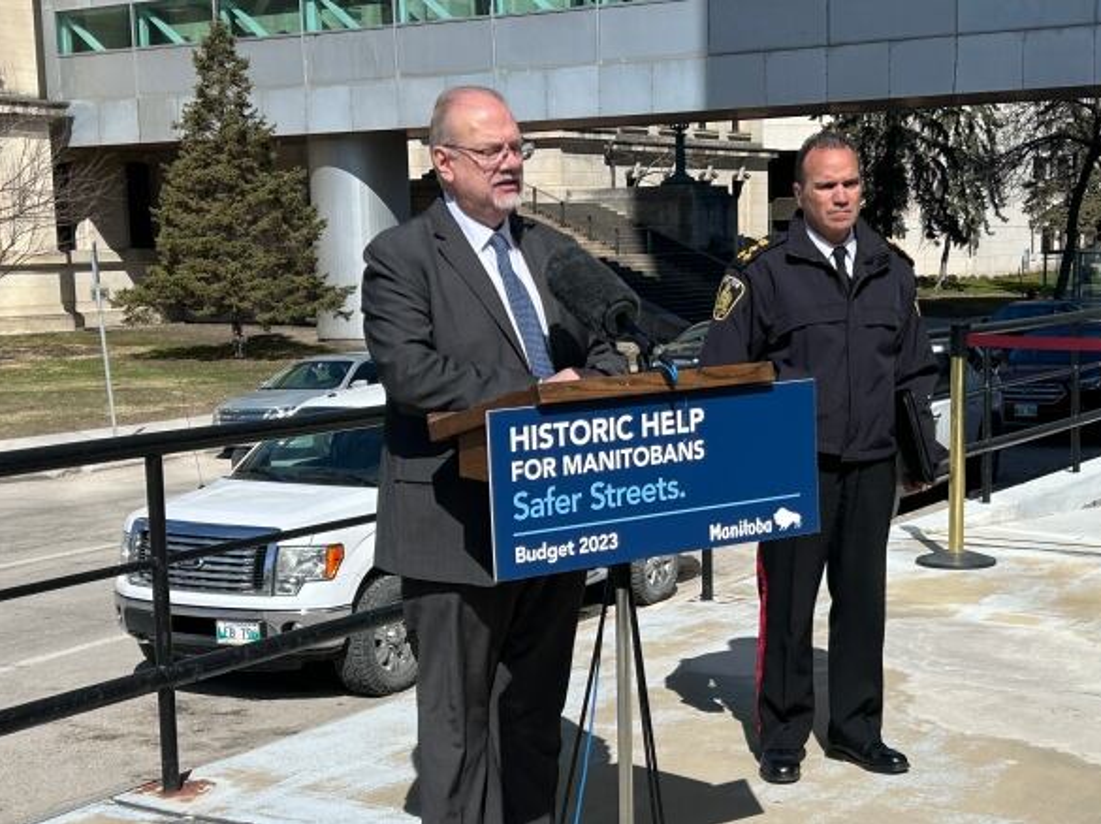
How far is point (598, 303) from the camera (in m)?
3.55
